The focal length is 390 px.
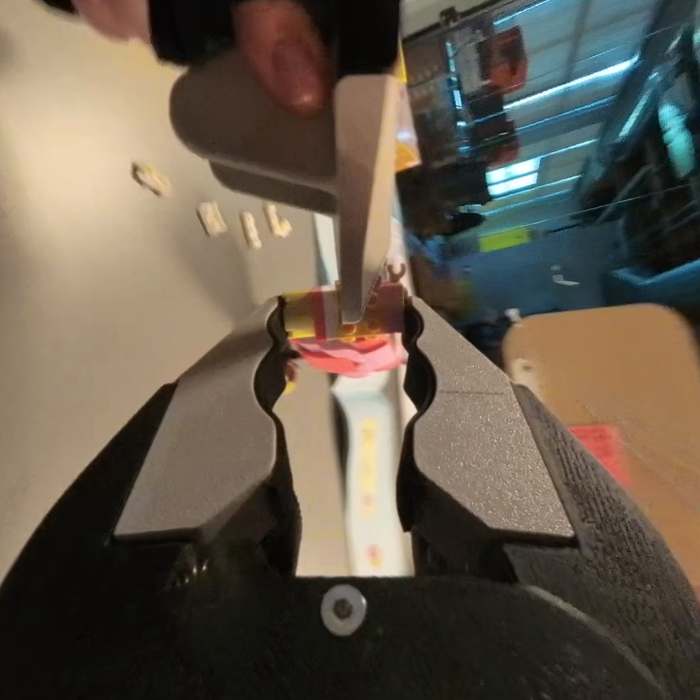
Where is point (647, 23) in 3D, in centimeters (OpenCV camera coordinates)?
(307.8, -339.3, 399.4)

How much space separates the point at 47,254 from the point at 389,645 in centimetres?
16.5

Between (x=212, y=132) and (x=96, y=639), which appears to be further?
(x=212, y=132)

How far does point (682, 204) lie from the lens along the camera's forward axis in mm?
4329

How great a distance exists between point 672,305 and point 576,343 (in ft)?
17.687

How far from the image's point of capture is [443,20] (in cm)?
84.4

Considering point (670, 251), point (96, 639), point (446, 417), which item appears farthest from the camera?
point (670, 251)

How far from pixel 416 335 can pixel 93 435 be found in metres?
0.126

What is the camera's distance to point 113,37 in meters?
0.124

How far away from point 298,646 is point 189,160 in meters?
0.239

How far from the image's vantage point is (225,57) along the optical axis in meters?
0.099

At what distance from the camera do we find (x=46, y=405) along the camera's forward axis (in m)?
0.135

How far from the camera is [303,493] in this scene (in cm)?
28.0

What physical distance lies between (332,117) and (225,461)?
0.088 metres

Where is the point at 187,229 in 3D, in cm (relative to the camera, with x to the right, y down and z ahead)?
(-8.9, -6.6, 21.1)

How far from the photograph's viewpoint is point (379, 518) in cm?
40.0

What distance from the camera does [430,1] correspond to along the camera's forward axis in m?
2.962

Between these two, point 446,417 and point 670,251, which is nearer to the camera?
point 446,417

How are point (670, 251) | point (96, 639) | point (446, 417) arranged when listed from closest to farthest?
point (96, 639)
point (446, 417)
point (670, 251)

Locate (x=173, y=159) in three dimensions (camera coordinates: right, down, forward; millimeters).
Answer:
(-96, -103, 209)

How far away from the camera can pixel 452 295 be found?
3.431m

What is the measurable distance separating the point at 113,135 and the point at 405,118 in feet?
1.679
